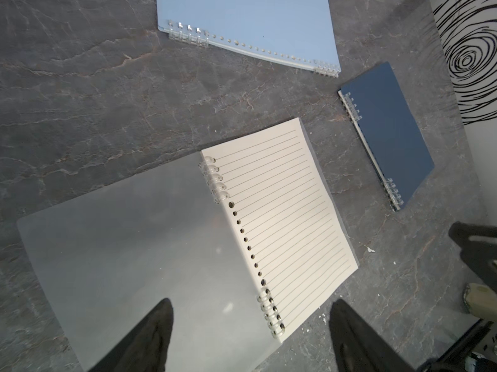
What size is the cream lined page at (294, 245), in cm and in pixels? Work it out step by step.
Physical span: about 21.2 cm
Edges: (250, 134), (319, 306)
Span in pixels = sqrt((319 - 250)^2 + (306 - 134)^2) = 185 px
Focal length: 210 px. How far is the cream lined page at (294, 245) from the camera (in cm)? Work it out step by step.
Distance from the camera = focal length * physical span / span in pixels = 210 * 21.2 / 185 = 24.1 cm
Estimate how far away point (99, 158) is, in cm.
18.5
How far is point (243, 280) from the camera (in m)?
0.221
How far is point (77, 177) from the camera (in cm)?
17.6
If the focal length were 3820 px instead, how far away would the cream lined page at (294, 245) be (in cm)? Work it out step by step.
Distance from the camera = focal length * physical span / span in pixels = 3820 * 21.2 / 185 = 437.8 cm
